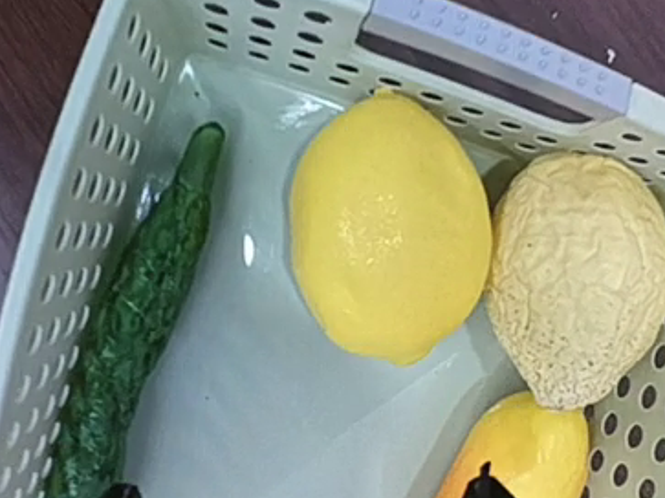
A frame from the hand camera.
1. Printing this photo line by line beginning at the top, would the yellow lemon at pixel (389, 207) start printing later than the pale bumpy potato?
No
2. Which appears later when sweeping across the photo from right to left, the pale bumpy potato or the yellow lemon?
The yellow lemon
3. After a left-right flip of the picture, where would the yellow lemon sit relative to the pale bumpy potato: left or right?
Right
